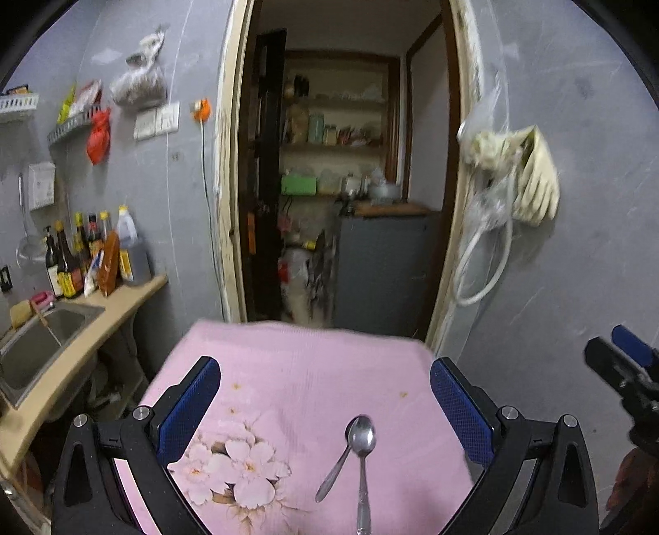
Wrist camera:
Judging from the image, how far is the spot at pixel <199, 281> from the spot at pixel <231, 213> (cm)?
23.7

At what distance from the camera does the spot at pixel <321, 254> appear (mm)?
1672

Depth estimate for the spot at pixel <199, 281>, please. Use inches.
28.9

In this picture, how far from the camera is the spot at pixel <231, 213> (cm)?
68.8

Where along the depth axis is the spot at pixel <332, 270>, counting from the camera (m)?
1.215

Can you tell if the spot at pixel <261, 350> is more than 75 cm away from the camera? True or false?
False

